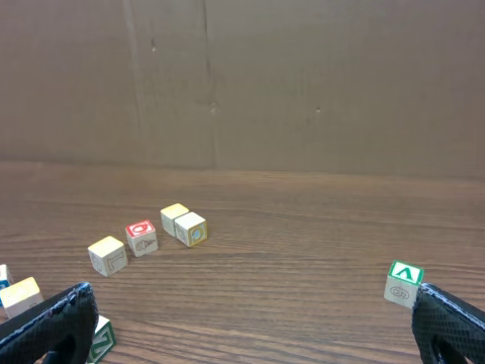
Estimate how far from the lens the small wooden block at <20, 296> is. Use inches. Number only.
12.2
From the wrist camera, does the small wooden block at <20, 296> show up left or right of the gripper?
left
